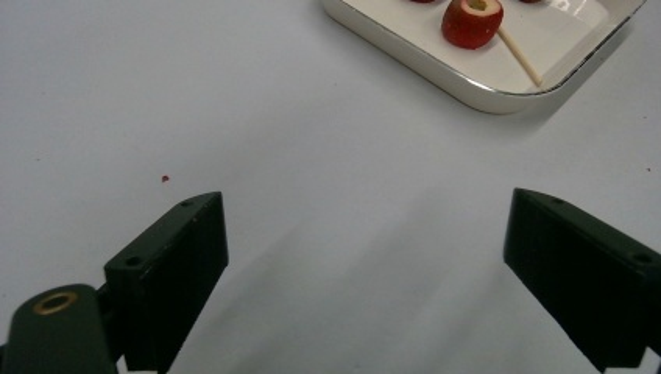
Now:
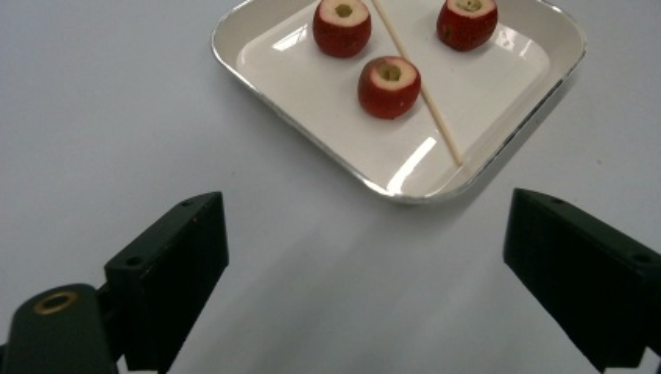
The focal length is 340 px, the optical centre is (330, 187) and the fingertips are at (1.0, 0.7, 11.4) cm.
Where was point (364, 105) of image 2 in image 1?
[448, 35]
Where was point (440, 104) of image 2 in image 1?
[516, 39]
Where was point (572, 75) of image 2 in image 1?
[629, 25]
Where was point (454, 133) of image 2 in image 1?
[531, 60]
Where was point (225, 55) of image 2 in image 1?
out of view
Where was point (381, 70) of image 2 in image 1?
[469, 1]
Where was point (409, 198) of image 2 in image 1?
[500, 92]
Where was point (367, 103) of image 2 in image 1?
[454, 31]
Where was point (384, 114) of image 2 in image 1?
[468, 42]
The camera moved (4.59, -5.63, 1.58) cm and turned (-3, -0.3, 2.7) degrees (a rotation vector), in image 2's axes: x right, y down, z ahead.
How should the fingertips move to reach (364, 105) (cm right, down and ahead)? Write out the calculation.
Match in image 1: (448, 35)
Lens distortion: small
Without the rotation = (448, 35) rotated by (3, 0.3, -2.7) degrees = (445, 7)
Disparity in y = 7 - 105 = -98 px
Pixels from centre = 7 - 187 = -180 px
Depth = (focal length * move down - pixels from centre * move ahead) / disparity = (340 * (-5.63) - (-180) * 1.58) / (-98) = (-1914.2 - (-284.4)) / (-98) = -1629.8 / (-98) = 16.6 cm
Right of the camera = (x - centre x) * depth / focal length = (364 - 330) * 16.6 / 340 = 1.7 cm
Down from the camera = (y - centre y) * depth / focal length = (105 - 187) * 16.6 / 340 = -4.0 cm
From the fingertips = (right, down, depth) - fingertips = (1.7, -4.0, 16.6) - (1.0, 0.7, 11.4) = (0.7, -4.7, 5.2) cm
Between the fingers? no
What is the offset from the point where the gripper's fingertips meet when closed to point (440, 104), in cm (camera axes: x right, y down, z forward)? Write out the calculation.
Match in image 1: (516, 39)
Lens distortion: small
Without the rotation = (516, 39) rotated by (3, 0.3, -2.7) degrees = (515, 8)
Disparity in y = 8 - 104 = -96 px
Pixels from centre = 8 - 187 = -179 px
Depth = (focal length * move down - pixels from centre * move ahead) / disparity = (340 * (-5.63) - (-179) * 1.58) / (-96) = (-1914.2 - (-282.82)) / (-96) = -1631.38 / (-96) = 17.0 cm
Right of the camera = (x - centre x) * depth / focal length = (440 - 330) * 17.0 / 340 = 5.5 cm
Down from the camera = (y - centre y) * depth / focal length = (104 - 187) * 17.0 / 340 = -4.2 cm
From the fingertips = (right, down, depth) - fingertips = (5.5, -4.2, 17.0) - (1.0, 0.7, 11.4) = (4.5, -4.9, 5.6) cm
Between the fingers? no
